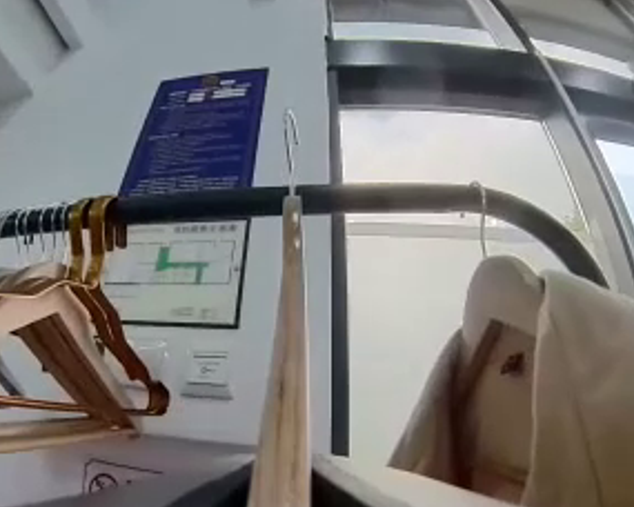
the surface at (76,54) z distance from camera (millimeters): 1050
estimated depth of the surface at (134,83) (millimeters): 875
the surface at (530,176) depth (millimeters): 1170
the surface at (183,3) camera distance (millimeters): 1122
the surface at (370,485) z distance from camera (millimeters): 75
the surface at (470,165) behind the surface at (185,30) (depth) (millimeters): 198
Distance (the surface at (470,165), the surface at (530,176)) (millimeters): 239
